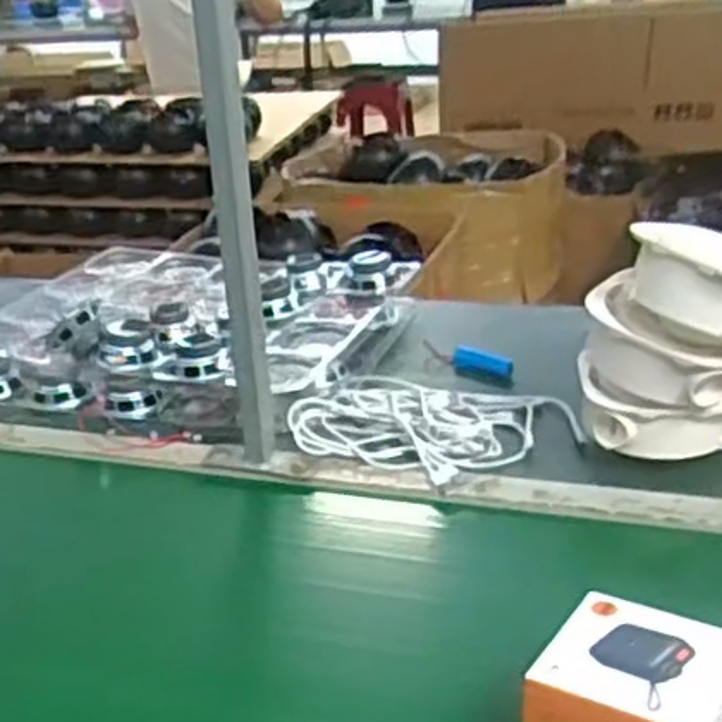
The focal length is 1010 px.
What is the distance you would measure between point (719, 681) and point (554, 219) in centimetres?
170.3

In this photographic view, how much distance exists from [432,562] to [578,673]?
10.32 inches

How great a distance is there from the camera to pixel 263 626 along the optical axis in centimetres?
80.6

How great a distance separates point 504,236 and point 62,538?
4.350 ft

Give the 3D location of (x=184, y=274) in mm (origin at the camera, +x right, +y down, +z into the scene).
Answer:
(-231, -107, 1346)

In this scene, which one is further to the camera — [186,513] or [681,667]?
[186,513]

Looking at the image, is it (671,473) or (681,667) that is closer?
(681,667)

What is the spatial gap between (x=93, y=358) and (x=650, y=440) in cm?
56.8

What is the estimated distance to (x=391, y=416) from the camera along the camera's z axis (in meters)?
0.976

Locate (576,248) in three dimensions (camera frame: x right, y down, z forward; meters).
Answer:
(0.465, -0.230, 2.301)

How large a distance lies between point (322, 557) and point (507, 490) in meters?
0.172

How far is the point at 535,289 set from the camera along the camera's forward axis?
2222 mm

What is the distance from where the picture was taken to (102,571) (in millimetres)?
881

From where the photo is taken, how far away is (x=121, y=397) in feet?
3.468

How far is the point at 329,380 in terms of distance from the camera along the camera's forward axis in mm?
1077

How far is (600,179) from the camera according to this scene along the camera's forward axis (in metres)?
2.661

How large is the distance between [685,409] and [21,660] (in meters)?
0.586

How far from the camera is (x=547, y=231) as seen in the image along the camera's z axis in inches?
85.76

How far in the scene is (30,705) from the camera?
75.3 centimetres

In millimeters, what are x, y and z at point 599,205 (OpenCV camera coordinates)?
(513, -321, 2320)
